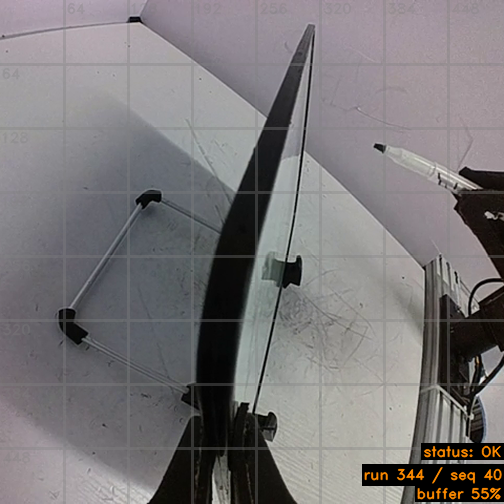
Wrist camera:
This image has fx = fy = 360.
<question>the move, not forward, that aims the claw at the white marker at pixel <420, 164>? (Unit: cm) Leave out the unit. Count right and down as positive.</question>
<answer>(9.9, -5.5)</answer>
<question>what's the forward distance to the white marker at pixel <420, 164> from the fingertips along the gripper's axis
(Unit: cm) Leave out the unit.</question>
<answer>10.2</answer>
